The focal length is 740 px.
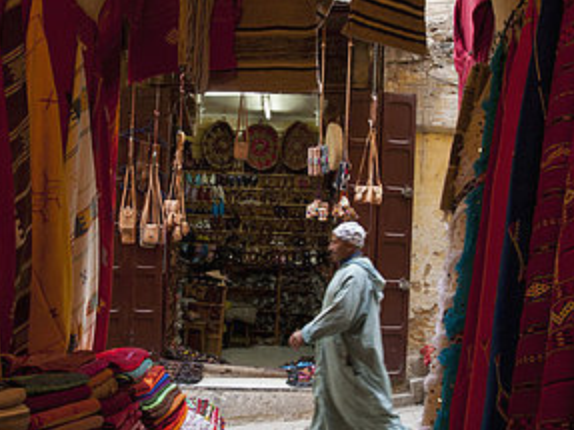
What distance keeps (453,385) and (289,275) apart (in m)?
8.36

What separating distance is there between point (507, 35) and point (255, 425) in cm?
557

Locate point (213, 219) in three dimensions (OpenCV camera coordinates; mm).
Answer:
(-1017, 55, 9987)

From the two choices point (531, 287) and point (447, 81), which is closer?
point (531, 287)

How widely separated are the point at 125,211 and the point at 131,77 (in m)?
3.58

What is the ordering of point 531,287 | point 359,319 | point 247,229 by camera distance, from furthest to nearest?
1. point 247,229
2. point 359,319
3. point 531,287

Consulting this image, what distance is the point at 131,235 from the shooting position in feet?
23.5

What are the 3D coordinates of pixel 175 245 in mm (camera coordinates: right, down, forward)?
(-1305, 348, 8465)

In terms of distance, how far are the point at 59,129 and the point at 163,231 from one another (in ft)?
15.4

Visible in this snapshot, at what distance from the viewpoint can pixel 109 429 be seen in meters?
2.23

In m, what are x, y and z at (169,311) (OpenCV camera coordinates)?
(-1.34, 1.09, 8.27)

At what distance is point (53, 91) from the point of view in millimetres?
2513

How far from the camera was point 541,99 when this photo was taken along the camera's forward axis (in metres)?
1.69

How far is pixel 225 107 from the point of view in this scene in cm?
981

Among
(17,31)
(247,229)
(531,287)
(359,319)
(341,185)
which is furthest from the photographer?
(247,229)

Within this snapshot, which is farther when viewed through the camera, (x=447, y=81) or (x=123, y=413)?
(x=447, y=81)

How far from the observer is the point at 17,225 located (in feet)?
7.13

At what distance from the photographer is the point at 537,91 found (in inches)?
67.1

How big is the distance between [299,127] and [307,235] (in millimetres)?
1715

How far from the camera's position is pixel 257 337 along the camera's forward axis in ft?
36.2

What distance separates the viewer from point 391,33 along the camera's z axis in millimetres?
3373

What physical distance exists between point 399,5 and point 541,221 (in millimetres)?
2084

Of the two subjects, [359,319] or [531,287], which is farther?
[359,319]
